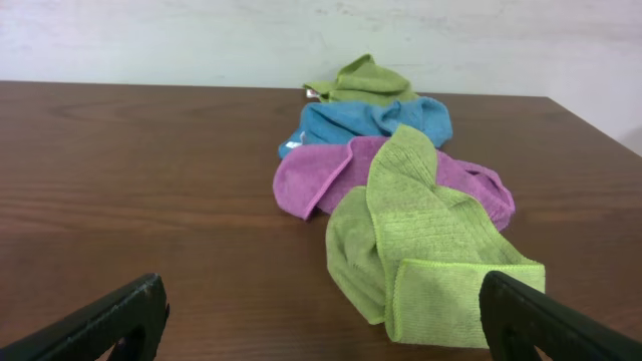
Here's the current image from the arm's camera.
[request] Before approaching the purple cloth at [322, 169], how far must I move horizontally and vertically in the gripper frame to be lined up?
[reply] The gripper should go 0.3 cm right and 5.4 cm down.
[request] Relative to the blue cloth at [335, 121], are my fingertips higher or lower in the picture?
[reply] In the picture, the fingertips appear lower than the blue cloth at [335, 121].
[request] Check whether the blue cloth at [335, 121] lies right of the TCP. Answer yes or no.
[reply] yes
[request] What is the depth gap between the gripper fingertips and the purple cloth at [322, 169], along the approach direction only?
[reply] Roughly 22.4 cm ahead of the tips.
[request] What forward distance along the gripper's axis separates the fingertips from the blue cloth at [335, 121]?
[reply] 36.2 cm or so.
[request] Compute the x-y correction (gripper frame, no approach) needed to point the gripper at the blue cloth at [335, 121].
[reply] The sideways and vertical offset from the gripper's axis to the blue cloth at [335, 121] is 2.1 cm right and 4.2 cm down.
